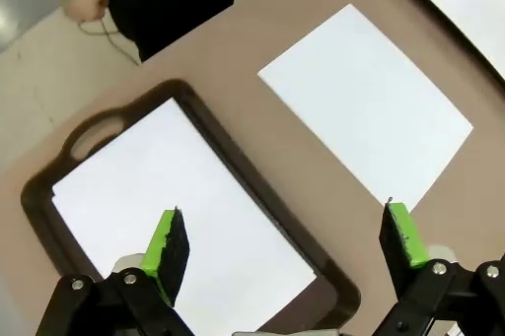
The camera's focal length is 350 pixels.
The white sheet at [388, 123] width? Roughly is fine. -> roughly 30 centimetres
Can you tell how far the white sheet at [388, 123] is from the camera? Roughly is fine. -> roughly 52 centimetres
